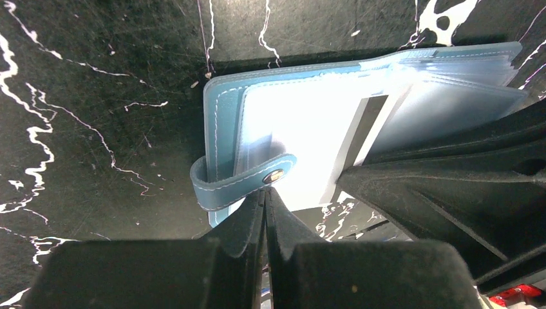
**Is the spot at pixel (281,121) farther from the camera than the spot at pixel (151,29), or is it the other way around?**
spot at pixel (281,121)

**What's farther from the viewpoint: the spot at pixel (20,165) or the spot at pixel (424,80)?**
spot at pixel (424,80)

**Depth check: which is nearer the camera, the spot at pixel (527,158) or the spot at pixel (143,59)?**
spot at pixel (143,59)

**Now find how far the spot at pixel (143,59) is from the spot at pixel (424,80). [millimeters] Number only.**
112

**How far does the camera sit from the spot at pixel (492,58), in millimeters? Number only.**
131

